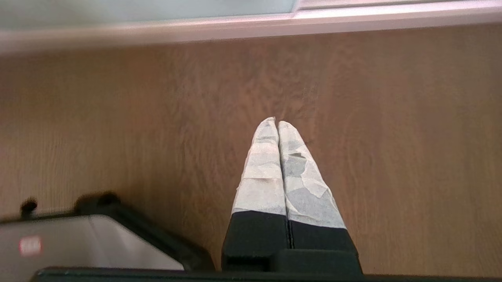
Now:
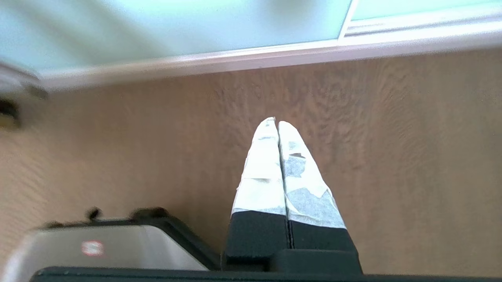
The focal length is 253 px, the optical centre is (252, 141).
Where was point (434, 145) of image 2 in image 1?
[376, 119]
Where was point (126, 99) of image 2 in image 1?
[57, 71]
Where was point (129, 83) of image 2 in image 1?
[58, 52]
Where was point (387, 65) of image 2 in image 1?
[338, 41]
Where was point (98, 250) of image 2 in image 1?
[37, 247]
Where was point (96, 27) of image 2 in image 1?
out of view
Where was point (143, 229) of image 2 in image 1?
[90, 219]
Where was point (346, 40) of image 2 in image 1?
[299, 14]
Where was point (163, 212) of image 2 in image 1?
[113, 198]
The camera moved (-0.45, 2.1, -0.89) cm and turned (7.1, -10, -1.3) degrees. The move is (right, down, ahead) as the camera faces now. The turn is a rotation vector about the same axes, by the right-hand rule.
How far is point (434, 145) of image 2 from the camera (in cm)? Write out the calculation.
Match in image 1: (376, 119)
Lens distortion: small
Without the rotation = (376, 119) rotated by (-7.1, 10, 1.3) degrees = (436, 153)
Disparity in y = 153 - 145 = 8 px, too small to triangulate
Depth ≈ 62.2 cm
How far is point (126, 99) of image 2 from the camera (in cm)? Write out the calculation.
Match in image 1: (57, 71)
Lens distortion: small
Without the rotation = (57, 71) rotated by (-7.1, 10, 1.3) degrees = (124, 106)
Disparity in y = 106 - 99 = 7 px, too small to triangulate
Depth ≈ 73.3 cm
